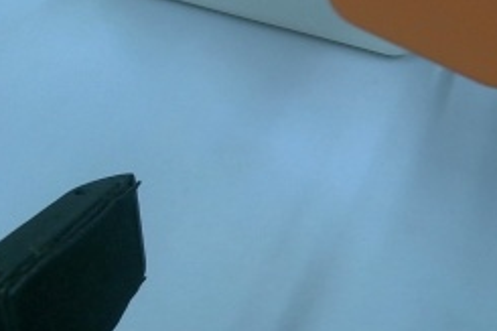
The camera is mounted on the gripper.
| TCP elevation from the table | 93 mm |
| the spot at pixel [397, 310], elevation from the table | 0 mm |
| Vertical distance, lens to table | 188 mm |
